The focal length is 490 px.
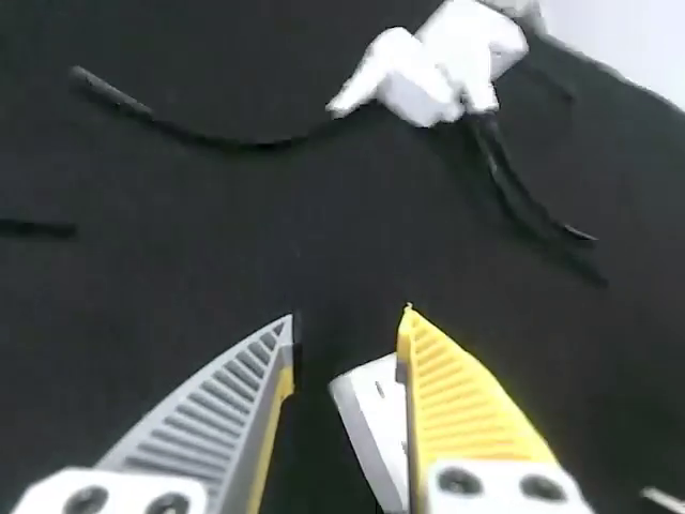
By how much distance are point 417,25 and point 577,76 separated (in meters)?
0.152

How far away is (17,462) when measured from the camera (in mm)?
140

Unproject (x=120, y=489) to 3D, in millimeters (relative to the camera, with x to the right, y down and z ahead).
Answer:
(-31, 34, 71)

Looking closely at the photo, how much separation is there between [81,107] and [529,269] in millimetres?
231

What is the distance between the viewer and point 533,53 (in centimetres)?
38.4

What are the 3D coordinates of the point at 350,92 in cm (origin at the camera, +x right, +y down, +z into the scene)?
(1.0, -8.5, 26.1)

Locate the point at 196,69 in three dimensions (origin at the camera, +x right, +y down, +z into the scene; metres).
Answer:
(-0.066, -0.089, 0.239)

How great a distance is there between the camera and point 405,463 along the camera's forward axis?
0.552 ft

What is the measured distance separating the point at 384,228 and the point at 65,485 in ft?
0.607

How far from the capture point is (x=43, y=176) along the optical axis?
0.183m

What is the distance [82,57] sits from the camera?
21.6 centimetres

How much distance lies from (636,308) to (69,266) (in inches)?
11.62

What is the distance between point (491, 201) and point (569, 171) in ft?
0.282

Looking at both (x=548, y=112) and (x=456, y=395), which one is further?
(x=548, y=112)

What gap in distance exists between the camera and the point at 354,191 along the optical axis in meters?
0.242

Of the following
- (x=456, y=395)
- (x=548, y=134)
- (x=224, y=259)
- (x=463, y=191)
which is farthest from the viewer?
(x=548, y=134)

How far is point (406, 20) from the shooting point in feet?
1.102

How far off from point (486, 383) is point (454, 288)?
14.1 centimetres

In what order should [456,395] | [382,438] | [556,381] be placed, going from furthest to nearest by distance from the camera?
[556,381]
[382,438]
[456,395]

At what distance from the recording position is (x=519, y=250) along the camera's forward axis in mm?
270

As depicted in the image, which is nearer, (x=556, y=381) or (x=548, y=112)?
(x=556, y=381)

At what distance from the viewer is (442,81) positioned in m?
0.261

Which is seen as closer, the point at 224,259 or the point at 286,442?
the point at 286,442
